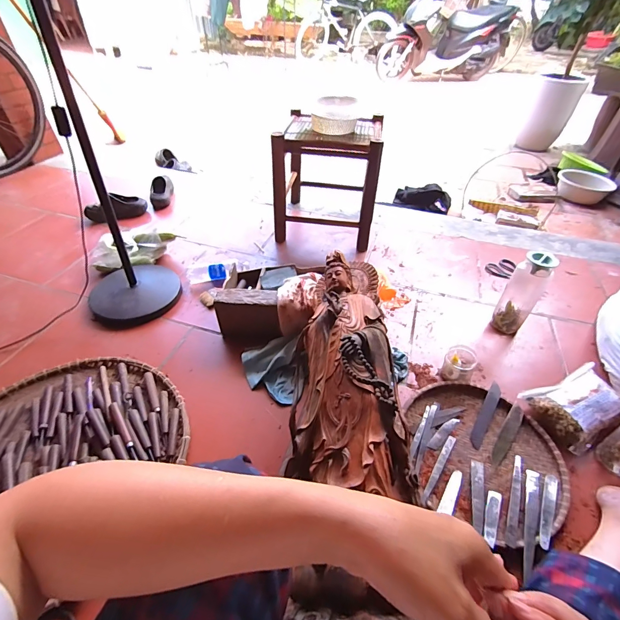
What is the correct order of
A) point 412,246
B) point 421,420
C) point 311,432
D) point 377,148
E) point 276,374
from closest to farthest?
1. point 311,432
2. point 421,420
3. point 276,374
4. point 377,148
5. point 412,246

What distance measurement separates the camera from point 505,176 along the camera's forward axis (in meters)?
2.113

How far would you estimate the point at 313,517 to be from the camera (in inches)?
7.66

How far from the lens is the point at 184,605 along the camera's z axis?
22.3 centimetres

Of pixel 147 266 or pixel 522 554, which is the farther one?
pixel 147 266

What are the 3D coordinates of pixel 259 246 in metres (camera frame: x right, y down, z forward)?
(-0.202, -0.253, 1.335)

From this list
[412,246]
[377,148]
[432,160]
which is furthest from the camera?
[432,160]

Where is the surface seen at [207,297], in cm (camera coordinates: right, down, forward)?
(-33.0, -4.1, 108.8)

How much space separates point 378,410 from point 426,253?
0.899m

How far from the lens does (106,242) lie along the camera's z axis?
1155mm

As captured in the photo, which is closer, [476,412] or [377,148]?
[476,412]

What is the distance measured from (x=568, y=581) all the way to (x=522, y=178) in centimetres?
224.3

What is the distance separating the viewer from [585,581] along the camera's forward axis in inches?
20.52

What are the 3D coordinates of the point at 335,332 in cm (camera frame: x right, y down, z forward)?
(5.0, 4.5, 66.6)

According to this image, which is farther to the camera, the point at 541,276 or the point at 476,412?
the point at 541,276

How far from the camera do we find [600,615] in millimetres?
463

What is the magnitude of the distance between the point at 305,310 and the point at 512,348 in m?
0.619

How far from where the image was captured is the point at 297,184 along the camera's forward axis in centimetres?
155.7

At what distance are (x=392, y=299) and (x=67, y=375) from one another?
3.097ft

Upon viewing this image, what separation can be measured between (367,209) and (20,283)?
1239 millimetres

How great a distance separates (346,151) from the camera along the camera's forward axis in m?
1.192

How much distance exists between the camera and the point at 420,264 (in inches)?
49.64

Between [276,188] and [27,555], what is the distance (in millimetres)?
1197
